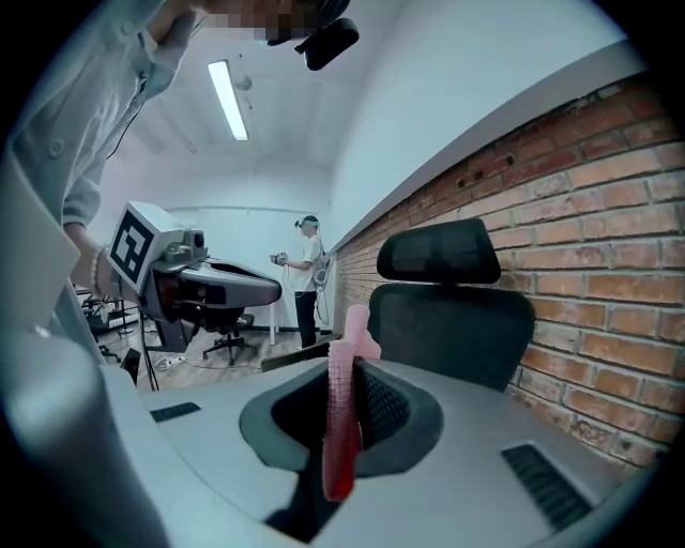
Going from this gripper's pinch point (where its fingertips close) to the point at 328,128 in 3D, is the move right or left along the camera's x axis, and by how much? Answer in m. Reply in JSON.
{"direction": "left", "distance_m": 0.264}

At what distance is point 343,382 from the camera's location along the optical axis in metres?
0.09

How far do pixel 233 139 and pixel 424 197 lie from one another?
133.22 inches

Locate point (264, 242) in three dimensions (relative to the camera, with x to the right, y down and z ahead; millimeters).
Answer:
(-1436, -577, 2682)

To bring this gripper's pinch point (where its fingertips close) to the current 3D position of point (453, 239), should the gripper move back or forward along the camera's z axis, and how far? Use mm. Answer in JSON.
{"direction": "forward", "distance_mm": 273}

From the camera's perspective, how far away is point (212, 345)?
1780 millimetres

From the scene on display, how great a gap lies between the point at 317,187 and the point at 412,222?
2.68 m

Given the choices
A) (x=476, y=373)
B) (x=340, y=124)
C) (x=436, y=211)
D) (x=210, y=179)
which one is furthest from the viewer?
(x=210, y=179)

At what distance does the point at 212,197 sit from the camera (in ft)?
7.96

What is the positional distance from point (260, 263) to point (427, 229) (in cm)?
280.5

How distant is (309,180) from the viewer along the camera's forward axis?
2.87m

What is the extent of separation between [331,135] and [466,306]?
296.6cm

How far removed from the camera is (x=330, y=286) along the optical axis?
9.199 ft

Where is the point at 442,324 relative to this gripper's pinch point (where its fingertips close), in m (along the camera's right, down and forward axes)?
(0.293, 0.095, 0.319)

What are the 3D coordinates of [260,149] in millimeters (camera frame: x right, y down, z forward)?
(-1577, -2333, 2359)

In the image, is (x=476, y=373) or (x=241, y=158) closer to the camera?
(x=476, y=373)

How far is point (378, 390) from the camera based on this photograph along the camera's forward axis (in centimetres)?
7.3

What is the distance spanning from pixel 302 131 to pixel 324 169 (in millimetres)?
954

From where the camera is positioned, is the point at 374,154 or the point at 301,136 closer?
the point at 374,154

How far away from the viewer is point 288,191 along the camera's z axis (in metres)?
2.77

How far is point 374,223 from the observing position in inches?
52.08

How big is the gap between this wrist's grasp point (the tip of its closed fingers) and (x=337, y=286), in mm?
2544

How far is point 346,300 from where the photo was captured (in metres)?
2.08

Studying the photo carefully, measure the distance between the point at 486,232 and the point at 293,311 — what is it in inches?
110.81

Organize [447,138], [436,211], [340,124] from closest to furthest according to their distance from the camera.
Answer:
[447,138] < [436,211] < [340,124]

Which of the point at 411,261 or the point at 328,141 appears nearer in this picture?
the point at 411,261

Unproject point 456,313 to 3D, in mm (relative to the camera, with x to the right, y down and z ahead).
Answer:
(319, 110, 408)
